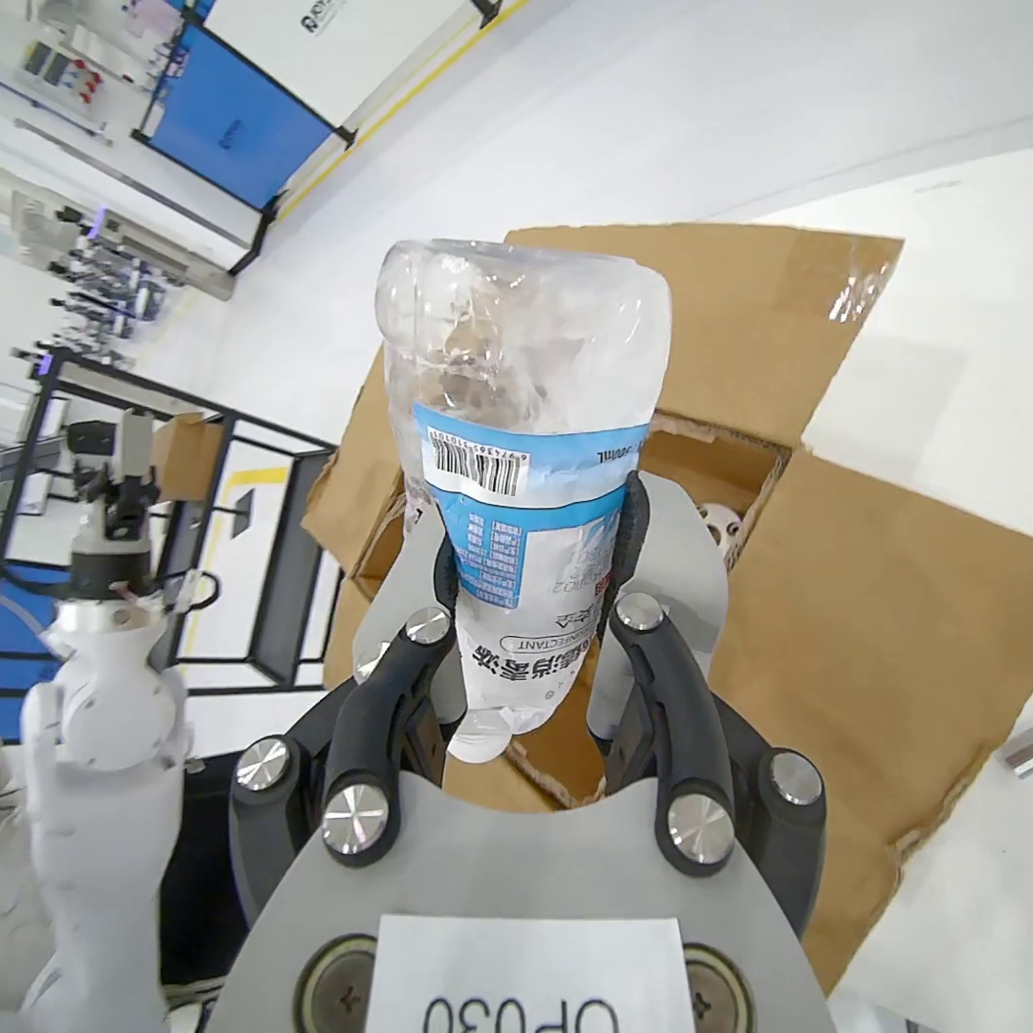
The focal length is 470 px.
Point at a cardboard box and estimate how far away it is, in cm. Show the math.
Location: (185, 442)
Edge pixels: (187, 413), (187, 501)
Apparent size = 501 - 413 = 88 px
Physical size: about 22.8 cm
Depth = focal length * physical size / apparent size = 470 * 22.8 / 88 = 121.8 cm
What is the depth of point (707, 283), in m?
0.271
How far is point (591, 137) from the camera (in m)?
1.548
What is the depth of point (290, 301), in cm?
304.1
